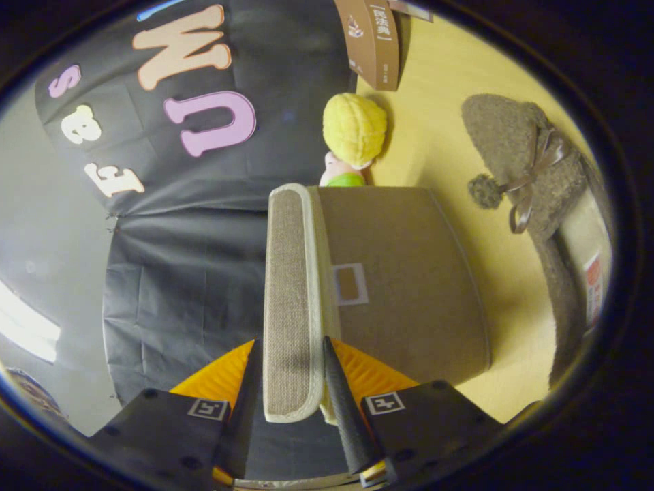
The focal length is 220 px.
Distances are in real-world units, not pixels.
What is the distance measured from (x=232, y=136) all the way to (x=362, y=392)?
843mm

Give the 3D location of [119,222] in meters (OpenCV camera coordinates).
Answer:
(-1.180, -0.174, 0.871)

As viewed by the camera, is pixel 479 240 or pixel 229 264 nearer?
pixel 479 240

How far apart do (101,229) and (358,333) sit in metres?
1.582

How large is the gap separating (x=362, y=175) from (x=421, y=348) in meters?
0.425

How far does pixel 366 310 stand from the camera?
17.0 centimetres

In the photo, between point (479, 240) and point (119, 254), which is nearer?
point (479, 240)

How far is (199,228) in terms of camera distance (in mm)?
884

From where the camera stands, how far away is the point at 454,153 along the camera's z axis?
0.215 metres

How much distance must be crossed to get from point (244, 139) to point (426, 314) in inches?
31.35

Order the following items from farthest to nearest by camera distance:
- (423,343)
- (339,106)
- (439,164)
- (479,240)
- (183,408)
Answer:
(339,106) > (439,164) > (479,240) > (423,343) > (183,408)

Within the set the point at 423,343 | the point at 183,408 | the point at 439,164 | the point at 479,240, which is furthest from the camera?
the point at 439,164

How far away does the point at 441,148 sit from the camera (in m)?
0.236

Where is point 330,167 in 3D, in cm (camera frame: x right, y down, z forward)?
(1.5, -22.0, 52.3)

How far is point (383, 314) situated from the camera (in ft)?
0.556

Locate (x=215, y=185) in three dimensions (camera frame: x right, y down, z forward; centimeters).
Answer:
(-47.0, -30.7, 84.8)

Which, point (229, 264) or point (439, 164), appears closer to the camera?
point (439, 164)

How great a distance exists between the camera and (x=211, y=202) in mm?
890

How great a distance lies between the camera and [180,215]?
2.919 feet

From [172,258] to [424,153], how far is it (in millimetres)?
1032

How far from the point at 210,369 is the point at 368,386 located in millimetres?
81

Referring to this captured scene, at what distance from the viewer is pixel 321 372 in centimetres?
11.8

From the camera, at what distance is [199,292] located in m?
0.798
